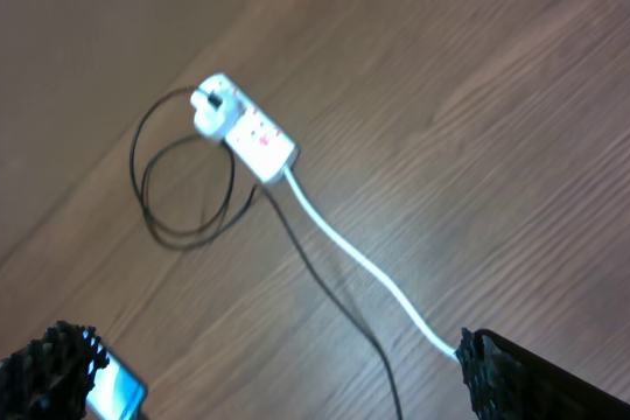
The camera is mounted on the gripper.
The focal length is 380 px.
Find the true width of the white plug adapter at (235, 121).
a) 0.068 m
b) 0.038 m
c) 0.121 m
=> a
